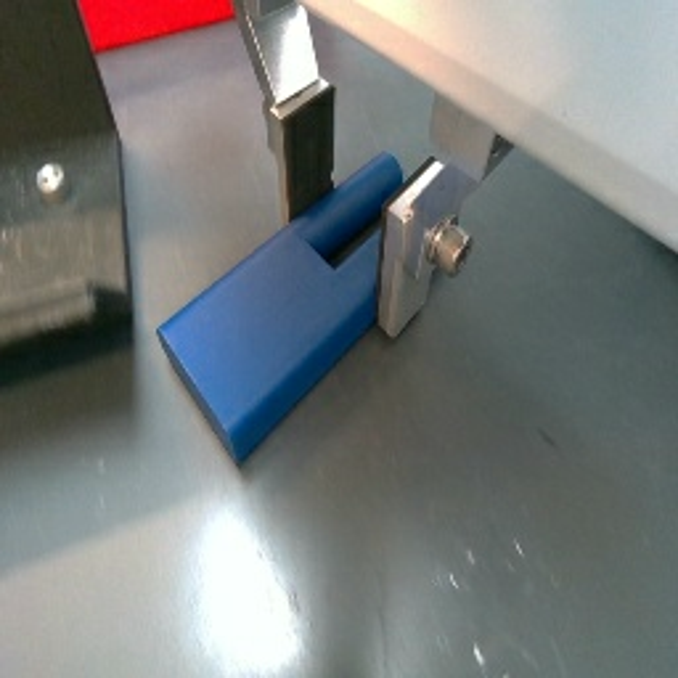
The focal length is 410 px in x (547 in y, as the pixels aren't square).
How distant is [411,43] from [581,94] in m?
0.03

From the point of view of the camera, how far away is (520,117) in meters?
0.07

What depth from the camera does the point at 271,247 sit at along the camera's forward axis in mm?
142

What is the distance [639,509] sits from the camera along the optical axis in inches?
4.61

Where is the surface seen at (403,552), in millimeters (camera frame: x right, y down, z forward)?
(19, 42, 109)

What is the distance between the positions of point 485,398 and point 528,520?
30mm

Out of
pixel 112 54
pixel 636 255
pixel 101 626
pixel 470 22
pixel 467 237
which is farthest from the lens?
pixel 112 54

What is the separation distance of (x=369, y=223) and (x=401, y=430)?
69 mm

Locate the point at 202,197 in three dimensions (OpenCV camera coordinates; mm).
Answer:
(-52, -43, 167)

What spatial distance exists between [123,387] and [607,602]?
0.469 ft

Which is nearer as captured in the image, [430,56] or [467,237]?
[430,56]

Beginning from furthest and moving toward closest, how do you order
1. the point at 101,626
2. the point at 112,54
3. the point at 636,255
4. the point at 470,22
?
the point at 112,54 → the point at 636,255 → the point at 101,626 → the point at 470,22

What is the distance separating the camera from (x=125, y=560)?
0.344ft

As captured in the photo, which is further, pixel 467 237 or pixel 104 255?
pixel 104 255

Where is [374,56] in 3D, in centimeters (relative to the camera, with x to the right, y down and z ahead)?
(2.4, -11.6, 22.6)

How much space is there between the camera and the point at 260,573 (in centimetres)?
10.5

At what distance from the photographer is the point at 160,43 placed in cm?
22.0

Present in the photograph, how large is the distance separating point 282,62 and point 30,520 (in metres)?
0.12

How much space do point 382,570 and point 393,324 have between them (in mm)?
56

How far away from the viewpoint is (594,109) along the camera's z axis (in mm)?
60

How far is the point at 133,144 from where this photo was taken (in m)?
0.18

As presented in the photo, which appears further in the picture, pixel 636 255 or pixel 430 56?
pixel 636 255

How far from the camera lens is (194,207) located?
16.4 cm
